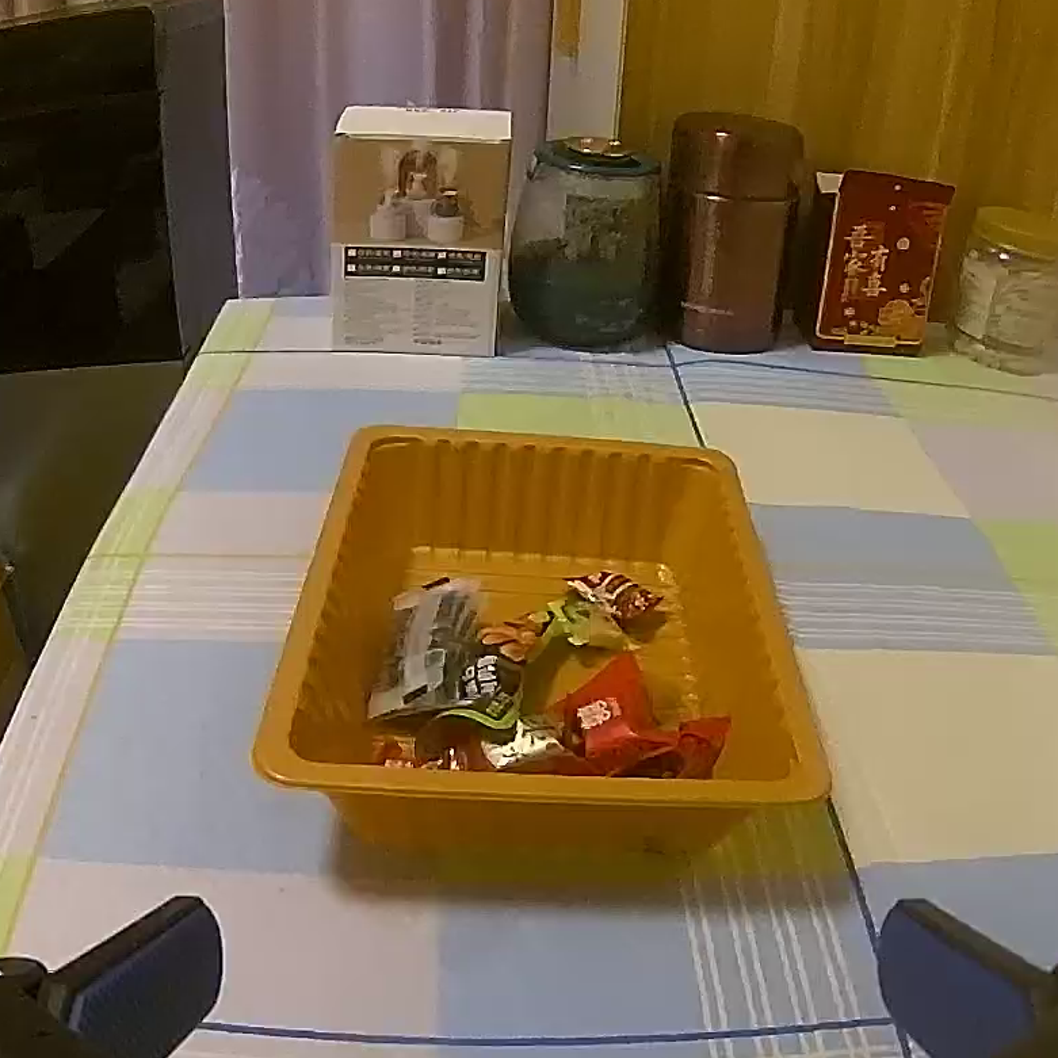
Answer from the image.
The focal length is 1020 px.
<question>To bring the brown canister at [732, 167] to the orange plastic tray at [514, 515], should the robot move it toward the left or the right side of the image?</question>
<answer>left</answer>
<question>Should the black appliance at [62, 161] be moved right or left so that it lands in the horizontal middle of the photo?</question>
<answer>right</answer>
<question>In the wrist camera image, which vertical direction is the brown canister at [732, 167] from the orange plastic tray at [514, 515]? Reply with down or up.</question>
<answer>up</answer>
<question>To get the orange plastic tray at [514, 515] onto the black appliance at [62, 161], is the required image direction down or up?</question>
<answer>up</answer>
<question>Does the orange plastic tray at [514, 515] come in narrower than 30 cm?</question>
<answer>yes</answer>
